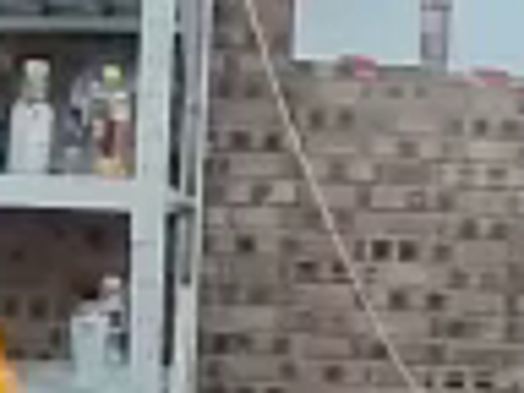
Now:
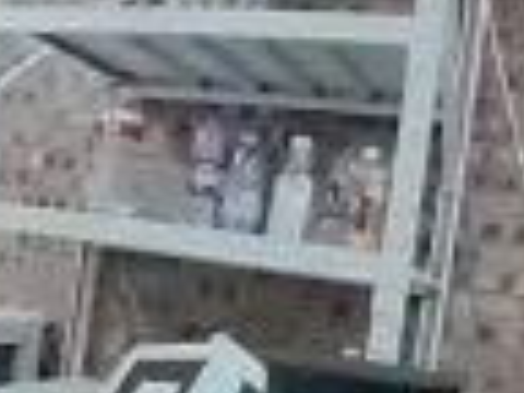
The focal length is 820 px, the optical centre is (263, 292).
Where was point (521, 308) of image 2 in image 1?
[277, 215]
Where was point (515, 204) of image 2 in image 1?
[262, 111]
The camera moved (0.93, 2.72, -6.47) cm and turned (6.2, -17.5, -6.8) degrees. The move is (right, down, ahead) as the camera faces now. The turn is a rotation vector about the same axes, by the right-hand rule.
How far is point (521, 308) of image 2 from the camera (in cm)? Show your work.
Match in image 1: (277, 215)
Lens distortion: too large to triangulate
Estimated depth ≈ 191.8 cm
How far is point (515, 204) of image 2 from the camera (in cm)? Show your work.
Match in image 1: (262, 111)
Lens distortion: too large to triangulate
Estimated depth ≈ 192.8 cm
